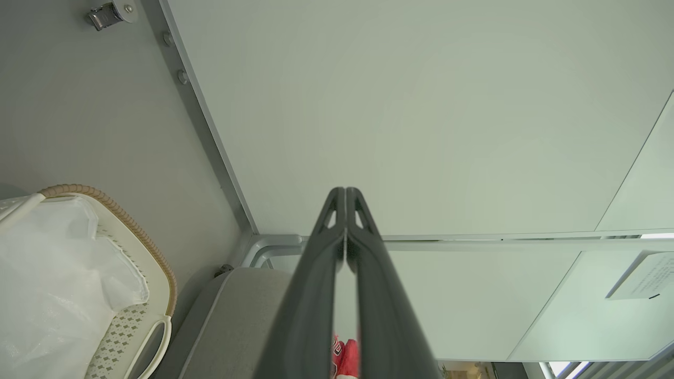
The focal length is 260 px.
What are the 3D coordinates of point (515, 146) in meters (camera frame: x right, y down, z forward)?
(0.441, -0.084, 0.626)

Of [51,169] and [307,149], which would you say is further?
[307,149]

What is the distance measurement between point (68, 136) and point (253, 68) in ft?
1.222

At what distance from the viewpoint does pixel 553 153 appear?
0.621 meters

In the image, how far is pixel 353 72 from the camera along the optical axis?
587mm

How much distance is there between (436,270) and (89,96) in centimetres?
107.2

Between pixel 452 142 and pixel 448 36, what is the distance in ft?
0.814

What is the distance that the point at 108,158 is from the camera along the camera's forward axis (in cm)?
48.0

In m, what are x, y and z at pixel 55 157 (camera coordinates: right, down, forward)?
(-0.455, -0.038, 0.392)

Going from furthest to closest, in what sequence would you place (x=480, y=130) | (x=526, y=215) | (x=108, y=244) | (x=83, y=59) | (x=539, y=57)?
1. (x=526, y=215)
2. (x=480, y=130)
3. (x=539, y=57)
4. (x=83, y=59)
5. (x=108, y=244)

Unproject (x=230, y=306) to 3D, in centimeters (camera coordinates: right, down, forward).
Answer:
(-26.5, 31.4, 63.3)

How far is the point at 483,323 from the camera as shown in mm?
1081

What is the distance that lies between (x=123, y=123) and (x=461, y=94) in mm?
728

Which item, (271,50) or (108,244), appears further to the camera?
(271,50)

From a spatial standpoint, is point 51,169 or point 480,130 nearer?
point 51,169

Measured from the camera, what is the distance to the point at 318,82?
0.608 metres

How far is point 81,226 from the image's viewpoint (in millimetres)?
344

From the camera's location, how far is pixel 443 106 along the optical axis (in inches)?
23.67

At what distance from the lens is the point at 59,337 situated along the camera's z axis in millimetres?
341

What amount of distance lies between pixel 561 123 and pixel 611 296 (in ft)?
2.612

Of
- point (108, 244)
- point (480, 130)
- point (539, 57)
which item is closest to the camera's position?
point (108, 244)

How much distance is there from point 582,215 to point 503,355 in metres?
0.913

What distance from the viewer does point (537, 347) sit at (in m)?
1.142
